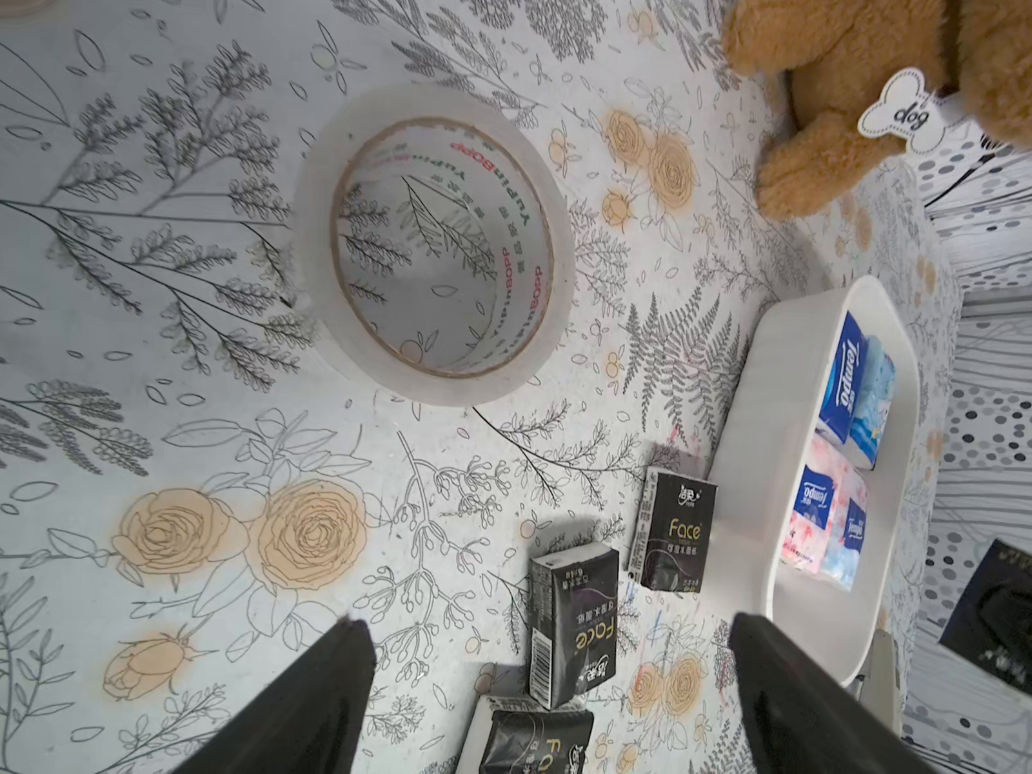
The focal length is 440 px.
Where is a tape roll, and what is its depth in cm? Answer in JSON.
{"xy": [434, 237], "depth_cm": 18.7}
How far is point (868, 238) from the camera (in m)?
0.444
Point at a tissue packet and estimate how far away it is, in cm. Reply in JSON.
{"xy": [851, 347], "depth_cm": 28.5}
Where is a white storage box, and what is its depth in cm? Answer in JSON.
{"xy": [825, 616], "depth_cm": 33.3}
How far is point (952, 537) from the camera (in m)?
0.631
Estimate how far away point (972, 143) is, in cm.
46.1
